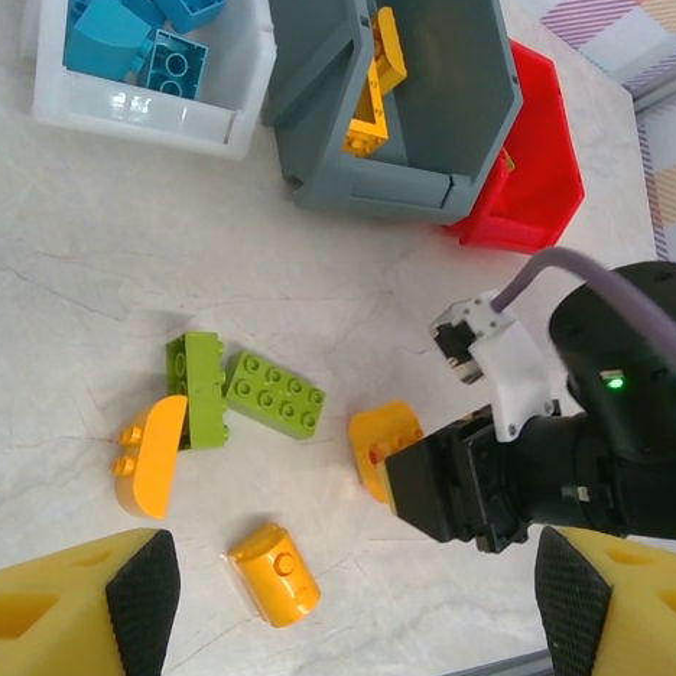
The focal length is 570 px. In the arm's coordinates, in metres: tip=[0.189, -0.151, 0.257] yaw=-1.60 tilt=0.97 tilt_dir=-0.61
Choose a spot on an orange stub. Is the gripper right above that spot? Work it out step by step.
Orange stub: pixel (275, 574)
Spot straight below the gripper: (49, 536)
Gap right in the image ≈ 0.111 m
Gap up in the image ≈ -0.021 m
Image right, in the arm's axes = (cos(yaw), sin(yaw)) = (cos(-1.60), sin(-1.60)) = (-0.029, -1.000)
Image up, in the arm's axes = (-sin(yaw), cos(yaw)) = (1.000, -0.029)
Move = gap right × image right + gap up × image up = 0.111 × (-0.029, -1.000) + (-0.021) × (1.000, -0.029) = (-0.024, -0.110) m
Target = tip + move = (0.189, -0.151) + (-0.024, -0.110) = (0.165, -0.261) m
Length of the move = √((-0.024)² + (-0.110)²) = 0.113 m
Lined up (within 0.02 m)? 0.113 ≥ 0.02, so no
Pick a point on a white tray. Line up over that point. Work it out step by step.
White tray: pixel (137, 123)
Spot straight below the gripper: (49, 536)
Gap right in the image ≈ 0.007 m
Gap up in the image ≈ 0.218 m
Image right, in the arm's axes = (cos(yaw), sin(yaw)) = (cos(-1.60), sin(-1.60)) = (-0.029, -1.000)
Image up, in the arm's axes = (-sin(yaw), cos(yaw)) = (1.000, -0.029)
Move = gap right × image right + gap up × image up = 0.007 × (-0.029, -1.000) + 0.218 × (1.000, -0.029) = (0.218, -0.013) m
Target = tip + move = (0.189, -0.151) + (0.218, -0.013) = (0.407, -0.164) m
Length of the move = √(0.218² + (-0.013)²) = 0.218 m
Lined up before the move (within 0.02 m)? 0.218 ≥ 0.02, so no
